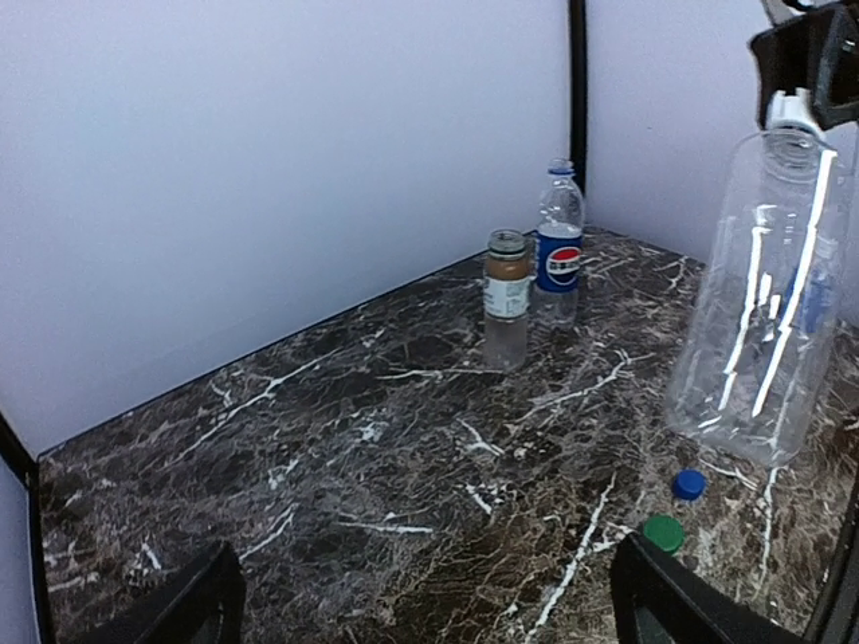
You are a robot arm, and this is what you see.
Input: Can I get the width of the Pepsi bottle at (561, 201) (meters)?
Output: Around 0.059 meters.
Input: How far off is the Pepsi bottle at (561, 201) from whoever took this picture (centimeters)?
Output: Around 52.5 centimeters.
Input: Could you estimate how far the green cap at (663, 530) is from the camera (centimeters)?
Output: Around 33.2 centimeters.
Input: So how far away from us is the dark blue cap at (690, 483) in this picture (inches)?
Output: Around 14.3 inches.
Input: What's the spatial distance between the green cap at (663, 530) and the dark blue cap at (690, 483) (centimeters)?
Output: Around 6.2 centimeters.
